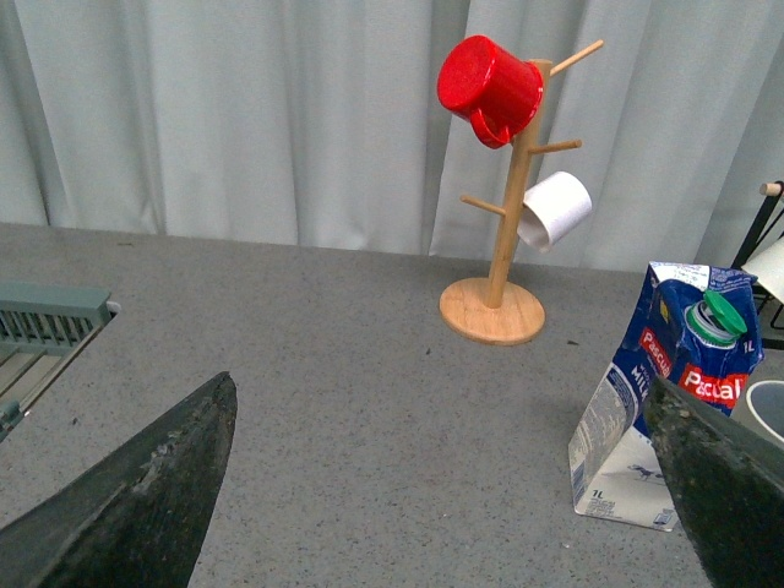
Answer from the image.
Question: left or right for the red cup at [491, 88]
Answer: Right.

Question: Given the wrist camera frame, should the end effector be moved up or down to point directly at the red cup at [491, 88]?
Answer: Up.

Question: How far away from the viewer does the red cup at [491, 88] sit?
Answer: 16.0 inches.

